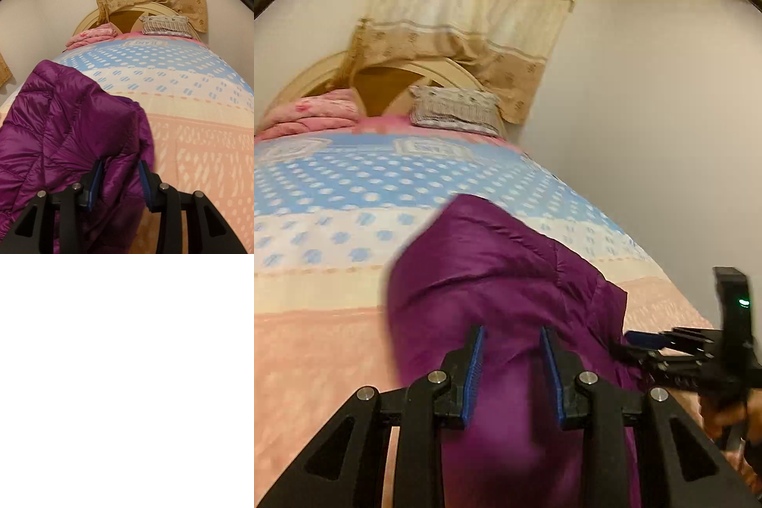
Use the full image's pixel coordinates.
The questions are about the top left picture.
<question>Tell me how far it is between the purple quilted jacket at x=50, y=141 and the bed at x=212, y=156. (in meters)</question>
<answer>Roughly 0.226 m in a straight line.</answer>
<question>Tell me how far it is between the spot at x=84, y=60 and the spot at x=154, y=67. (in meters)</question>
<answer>Roughly 0.409 m in a straight line.</answer>
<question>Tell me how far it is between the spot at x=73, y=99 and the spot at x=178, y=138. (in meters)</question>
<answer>Roughly 0.161 m in a straight line.</answer>
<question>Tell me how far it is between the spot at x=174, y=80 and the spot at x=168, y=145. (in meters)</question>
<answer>Roughly 0.214 m in a straight line.</answer>
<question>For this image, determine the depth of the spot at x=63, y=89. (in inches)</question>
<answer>The depth is 4.8 in.</answer>
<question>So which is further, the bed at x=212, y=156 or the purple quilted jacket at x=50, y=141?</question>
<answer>The bed is the more distant one.</answer>
